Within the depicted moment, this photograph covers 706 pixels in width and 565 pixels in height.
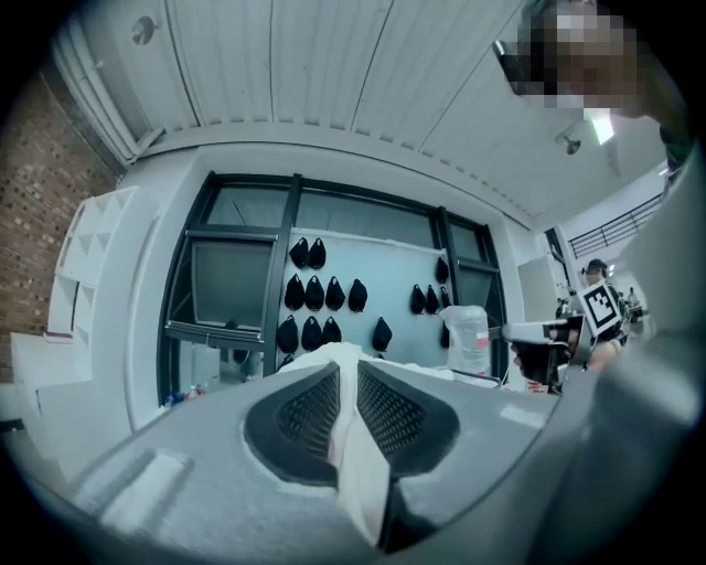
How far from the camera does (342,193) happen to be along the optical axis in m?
1.67

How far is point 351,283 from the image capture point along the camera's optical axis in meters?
1.41

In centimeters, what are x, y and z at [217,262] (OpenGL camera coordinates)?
(-115.9, 14.6, -125.7)

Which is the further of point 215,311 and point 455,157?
point 455,157

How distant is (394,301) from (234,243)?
4.966ft

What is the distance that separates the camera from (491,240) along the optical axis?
1.95m

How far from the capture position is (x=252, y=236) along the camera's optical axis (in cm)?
120.7

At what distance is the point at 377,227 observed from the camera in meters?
1.72

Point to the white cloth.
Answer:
[353,440]

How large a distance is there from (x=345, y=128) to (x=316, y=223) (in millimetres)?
976

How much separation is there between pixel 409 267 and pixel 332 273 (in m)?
0.76

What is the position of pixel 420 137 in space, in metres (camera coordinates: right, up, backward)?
(0.711, 1.390, -1.272)

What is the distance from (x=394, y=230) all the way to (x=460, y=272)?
0.90 m

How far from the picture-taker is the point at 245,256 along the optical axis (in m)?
1.31

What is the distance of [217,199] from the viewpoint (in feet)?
4.65

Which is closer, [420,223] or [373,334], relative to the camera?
[373,334]

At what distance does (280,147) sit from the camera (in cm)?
120.1
